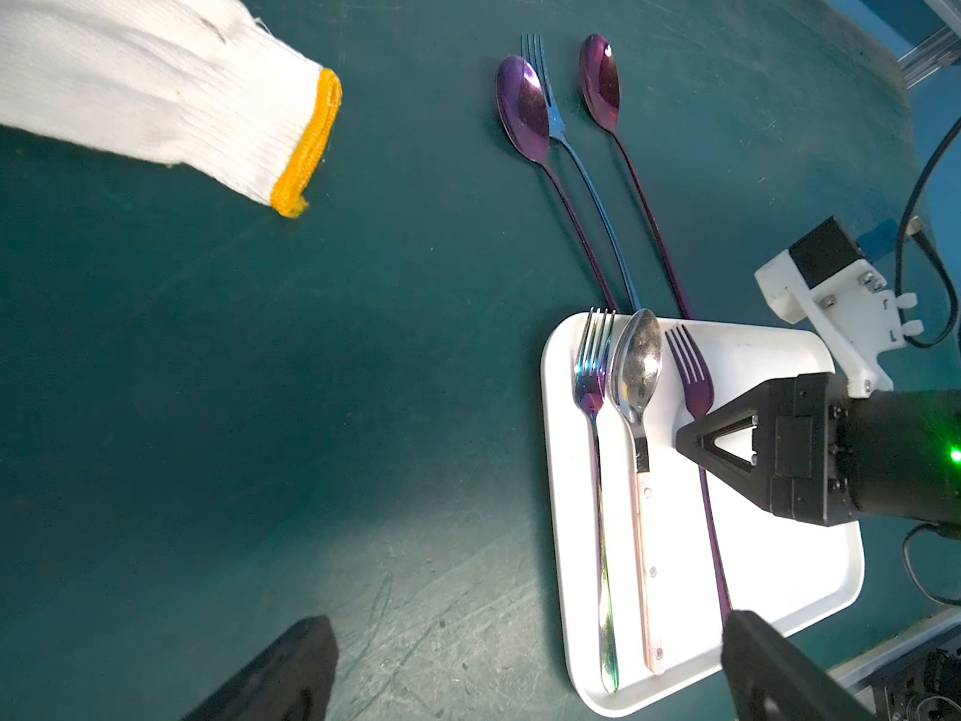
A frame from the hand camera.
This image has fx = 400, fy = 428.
Operator: Left/right offset of the purple fork with respect to the end effector, in metres? Just the number. Positive means left.
Robot: -0.108
Operator: Does the direction the gripper faces take it within 0.033 metres of the silver spoon at pixel (635, 369)?
Robot: No
Operator: In a straight line, how far is the white tray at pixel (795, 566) from the fingertips, in metres? Just the number.
Robot: 0.321
Operator: Along the line the hand is pointing, how far ahead of the fingertips does the silver spoon at pixel (635, 369) lie, in metres? Just the number.
Robot: 0.163
Operator: Project the fingertip-to-purple fork vector onto the approach axis: how long is it, in metres? Just the number.
Robot: 0.204
